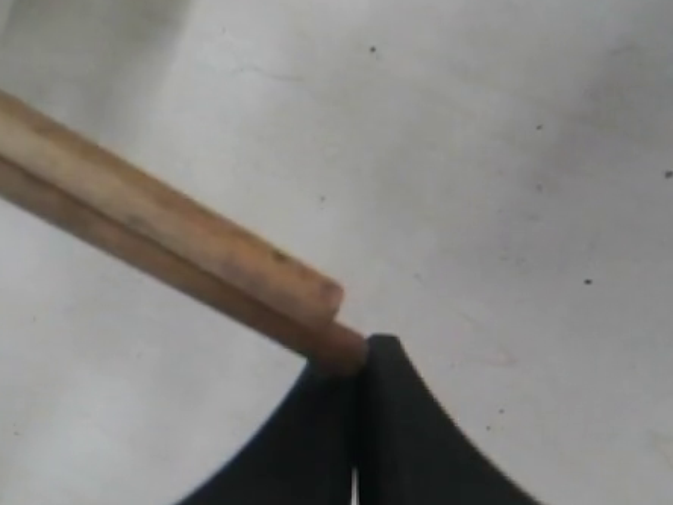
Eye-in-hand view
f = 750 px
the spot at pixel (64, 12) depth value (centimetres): 15.0
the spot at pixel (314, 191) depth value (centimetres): 15.9
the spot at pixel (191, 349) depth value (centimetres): 18.6
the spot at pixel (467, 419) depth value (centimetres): 17.8
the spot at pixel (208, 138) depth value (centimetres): 15.8
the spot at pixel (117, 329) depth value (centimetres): 18.8
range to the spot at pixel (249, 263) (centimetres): 9.9
